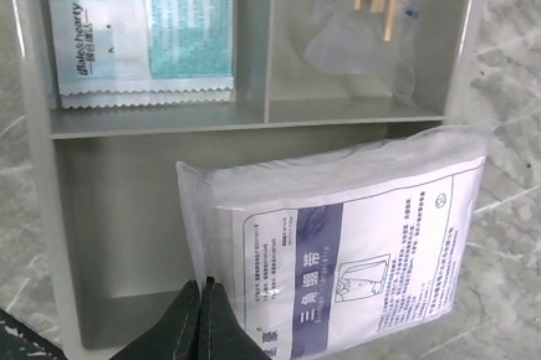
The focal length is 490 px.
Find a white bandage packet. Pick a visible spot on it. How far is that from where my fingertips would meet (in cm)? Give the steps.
Where the fingertips would meet: pixel (203, 292), depth ~ 14.9 cm
White bandage packet: pixel (141, 5), depth ~ 15.6 cm
Forward = object depth - fingertip depth = 15.6 - 14.9 = 0.7 cm
Right of the fingertips ~ -2.0 cm
Down from the fingertips ~ -9.1 cm
Distance = sqrt(forward**2 + right**2 + down**2) = sqrt(0.7**2 + (-2.0)**2 + (-9.1)**2) = 9.3 cm
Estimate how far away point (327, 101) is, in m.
0.193
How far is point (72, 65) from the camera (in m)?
0.159
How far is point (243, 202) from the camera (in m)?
0.145
